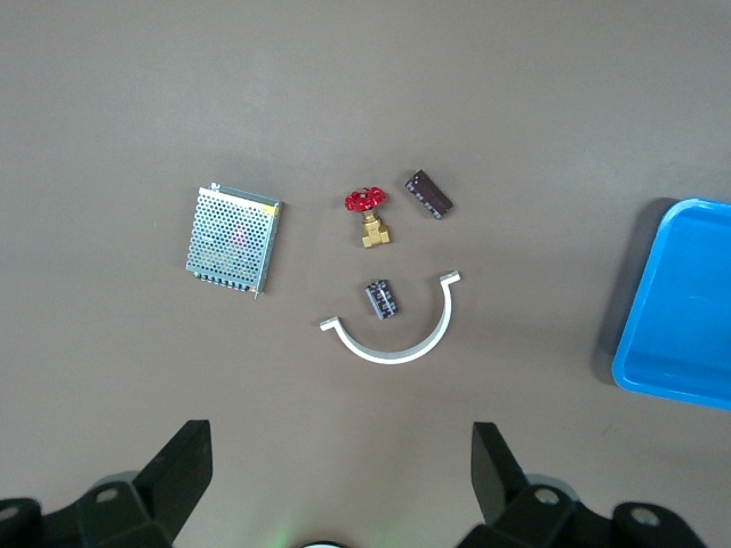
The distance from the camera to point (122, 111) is 57 centimetres.
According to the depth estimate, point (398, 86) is 55 centimetres from the camera.
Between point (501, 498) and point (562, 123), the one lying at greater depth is point (562, 123).
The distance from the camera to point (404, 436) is 66 centimetres.
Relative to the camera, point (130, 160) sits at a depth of 59 centimetres.
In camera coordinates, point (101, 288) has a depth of 62 centimetres.
